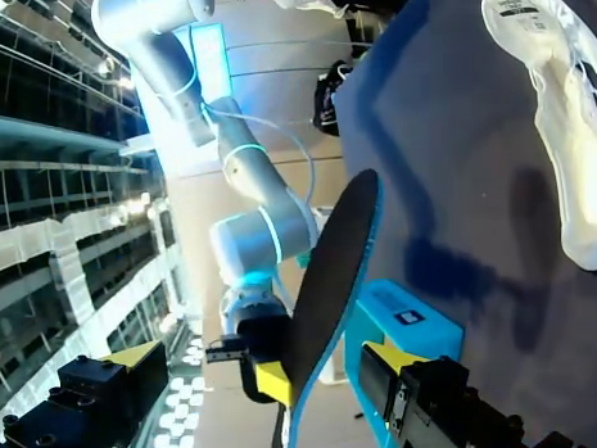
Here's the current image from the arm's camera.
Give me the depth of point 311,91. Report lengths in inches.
Point 311,91 sits about 82.5 in away.

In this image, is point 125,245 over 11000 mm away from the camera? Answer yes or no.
no

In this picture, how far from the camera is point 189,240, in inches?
Somewhere near 95.7 in.

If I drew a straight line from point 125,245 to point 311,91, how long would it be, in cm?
That's roughly 575.5 cm.

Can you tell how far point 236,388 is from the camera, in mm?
It's about 2150 mm away.

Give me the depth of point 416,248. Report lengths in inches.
23.4 in from the camera.

